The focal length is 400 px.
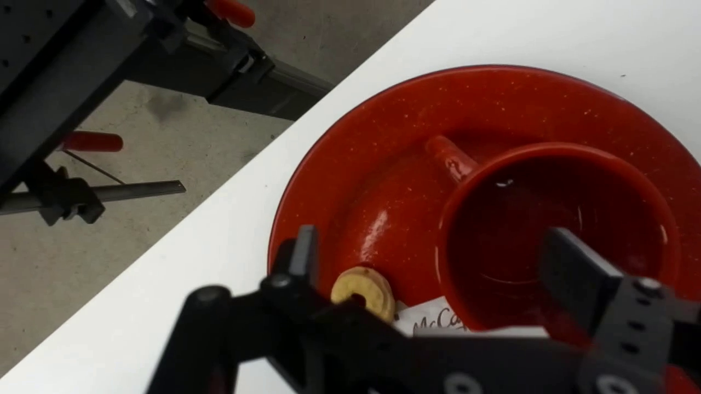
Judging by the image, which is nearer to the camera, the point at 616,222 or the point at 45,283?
the point at 616,222

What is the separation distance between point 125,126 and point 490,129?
145.6cm

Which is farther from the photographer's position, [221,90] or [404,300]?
[221,90]

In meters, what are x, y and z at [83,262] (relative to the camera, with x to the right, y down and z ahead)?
(-0.996, 0.238, 1.493)

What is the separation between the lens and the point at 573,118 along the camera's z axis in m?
0.23

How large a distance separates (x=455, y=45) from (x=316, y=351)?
224 millimetres

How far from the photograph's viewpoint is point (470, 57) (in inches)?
10.13

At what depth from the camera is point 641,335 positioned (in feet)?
0.29

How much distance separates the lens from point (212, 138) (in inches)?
52.18

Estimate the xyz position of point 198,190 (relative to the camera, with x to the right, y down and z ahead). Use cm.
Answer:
(-51.9, -2.6, 136.0)

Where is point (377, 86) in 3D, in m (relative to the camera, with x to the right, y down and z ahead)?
(0.017, -0.076, 0.272)

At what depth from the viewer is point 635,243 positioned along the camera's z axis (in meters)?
0.21

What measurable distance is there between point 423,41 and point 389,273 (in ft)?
0.52

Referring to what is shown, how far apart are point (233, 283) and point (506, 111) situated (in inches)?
9.16

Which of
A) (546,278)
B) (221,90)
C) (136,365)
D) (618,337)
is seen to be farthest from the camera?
(221,90)

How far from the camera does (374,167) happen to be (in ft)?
0.90

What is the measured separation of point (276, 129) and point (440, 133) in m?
1.08

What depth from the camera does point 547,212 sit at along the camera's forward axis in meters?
0.24

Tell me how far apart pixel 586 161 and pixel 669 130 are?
82 mm

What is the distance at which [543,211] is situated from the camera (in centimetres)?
24.6

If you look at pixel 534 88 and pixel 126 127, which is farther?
pixel 126 127

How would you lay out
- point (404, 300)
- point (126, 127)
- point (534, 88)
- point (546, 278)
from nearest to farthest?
point (546, 278) → point (534, 88) → point (404, 300) → point (126, 127)

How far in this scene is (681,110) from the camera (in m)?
0.24
